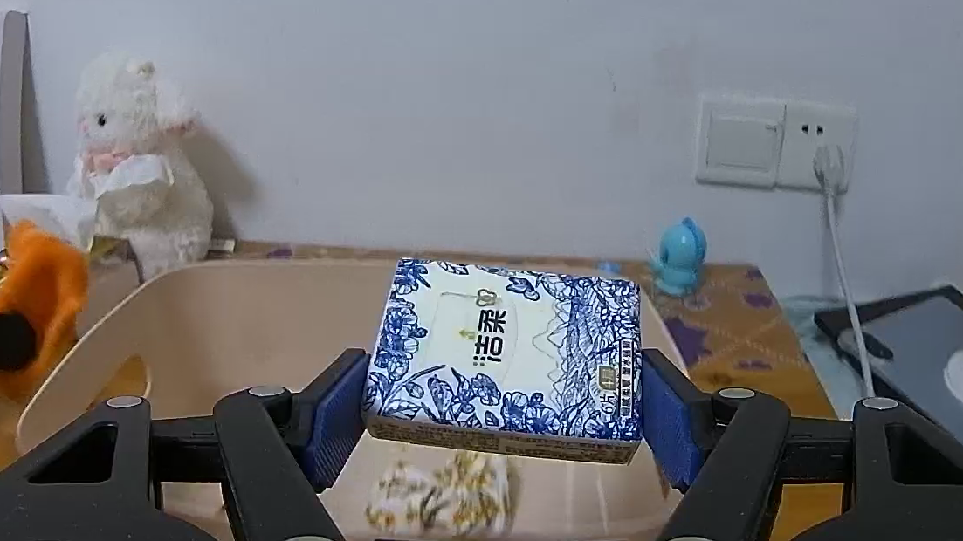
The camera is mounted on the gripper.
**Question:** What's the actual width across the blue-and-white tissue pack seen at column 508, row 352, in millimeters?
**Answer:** 56 millimeters.

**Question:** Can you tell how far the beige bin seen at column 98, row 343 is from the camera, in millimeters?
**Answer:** 305 millimeters.

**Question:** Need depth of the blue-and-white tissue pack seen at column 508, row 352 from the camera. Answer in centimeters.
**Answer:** 13.6 centimeters.

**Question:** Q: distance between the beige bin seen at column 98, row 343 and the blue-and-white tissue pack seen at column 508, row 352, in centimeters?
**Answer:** 28.2 centimeters.

